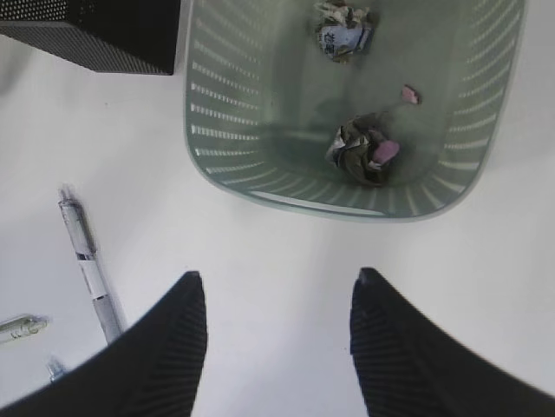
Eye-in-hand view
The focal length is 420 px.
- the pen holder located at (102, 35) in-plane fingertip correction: Left by 3.8 in / up by 2.1 in
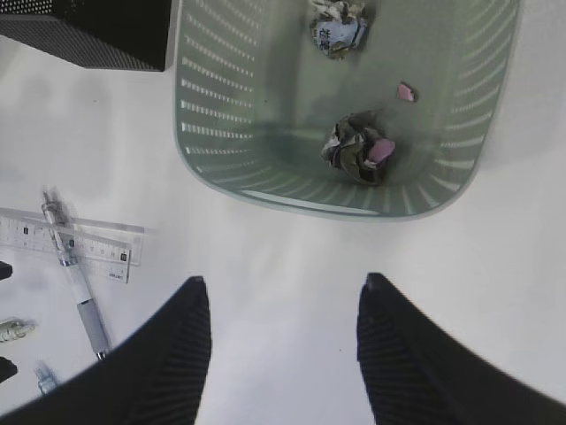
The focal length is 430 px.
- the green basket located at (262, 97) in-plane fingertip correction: Left by 0.3 in / up by 0.4 in
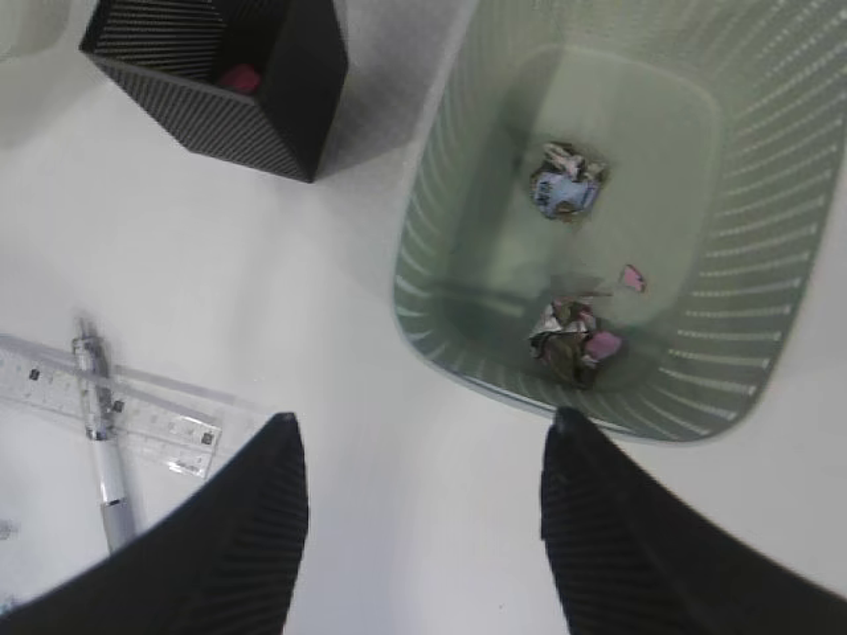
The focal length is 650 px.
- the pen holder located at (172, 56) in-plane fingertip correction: Left by 4.3 in / up by 1.9 in
